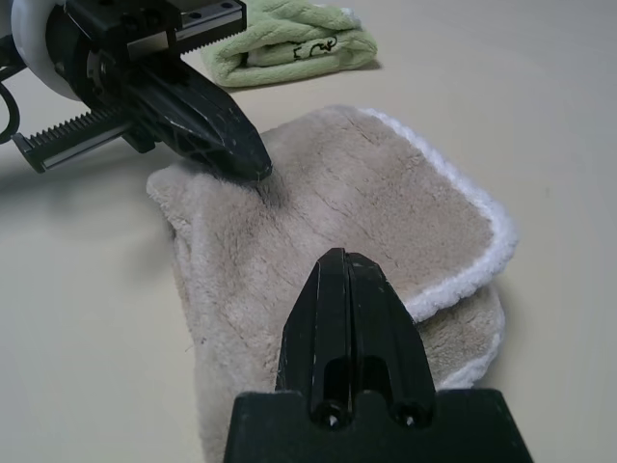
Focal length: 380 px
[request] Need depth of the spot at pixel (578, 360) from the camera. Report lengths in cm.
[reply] 17.6 cm.
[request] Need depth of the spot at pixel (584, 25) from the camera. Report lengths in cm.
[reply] 52.0 cm.
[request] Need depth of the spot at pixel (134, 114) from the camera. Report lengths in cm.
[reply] 18.5 cm.
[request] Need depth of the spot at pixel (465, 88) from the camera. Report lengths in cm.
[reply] 37.8 cm.
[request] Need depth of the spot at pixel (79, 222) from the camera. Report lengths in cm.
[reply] 23.6 cm.
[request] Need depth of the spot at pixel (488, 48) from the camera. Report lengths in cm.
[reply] 45.4 cm.
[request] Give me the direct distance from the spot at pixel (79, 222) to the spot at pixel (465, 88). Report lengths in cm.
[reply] 35.9 cm.
